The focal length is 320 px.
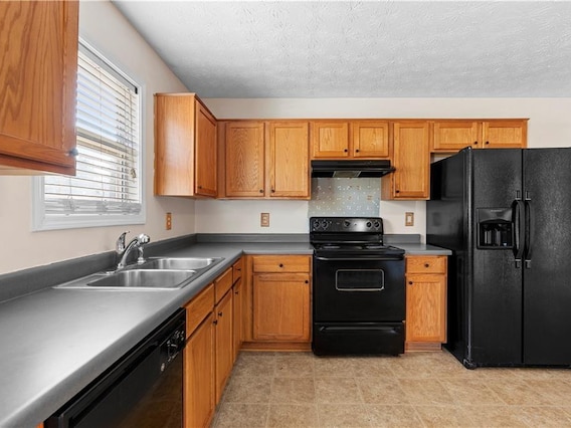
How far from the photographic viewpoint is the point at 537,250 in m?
2.41

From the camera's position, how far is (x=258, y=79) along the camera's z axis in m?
2.85

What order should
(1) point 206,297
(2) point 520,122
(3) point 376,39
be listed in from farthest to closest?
(2) point 520,122, (3) point 376,39, (1) point 206,297

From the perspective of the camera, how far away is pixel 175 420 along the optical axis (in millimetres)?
1234

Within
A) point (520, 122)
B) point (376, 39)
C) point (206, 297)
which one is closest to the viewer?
point (206, 297)

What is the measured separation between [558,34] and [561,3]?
0.39 meters

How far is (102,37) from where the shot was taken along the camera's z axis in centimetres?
172

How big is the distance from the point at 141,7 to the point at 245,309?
2.24 m

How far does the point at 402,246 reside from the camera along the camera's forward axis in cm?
310

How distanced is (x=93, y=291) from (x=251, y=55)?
1938mm

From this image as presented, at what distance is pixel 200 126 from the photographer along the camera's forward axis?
2434 mm

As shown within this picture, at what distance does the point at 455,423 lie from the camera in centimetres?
182

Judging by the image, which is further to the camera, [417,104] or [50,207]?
[417,104]

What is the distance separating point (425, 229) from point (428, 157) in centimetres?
77

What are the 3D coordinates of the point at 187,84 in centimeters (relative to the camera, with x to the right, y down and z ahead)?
(-91, -119, 296)

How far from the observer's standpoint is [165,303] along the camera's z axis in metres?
1.13

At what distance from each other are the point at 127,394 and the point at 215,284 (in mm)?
946

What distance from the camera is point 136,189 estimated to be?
215 centimetres

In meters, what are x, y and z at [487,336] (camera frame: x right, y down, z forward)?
(1.55, 0.94, 2.44)

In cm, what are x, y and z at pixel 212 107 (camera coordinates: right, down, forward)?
(-76, -112, 335)

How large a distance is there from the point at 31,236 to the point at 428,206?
10.3ft

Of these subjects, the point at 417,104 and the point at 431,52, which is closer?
the point at 431,52

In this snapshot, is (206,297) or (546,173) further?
(546,173)
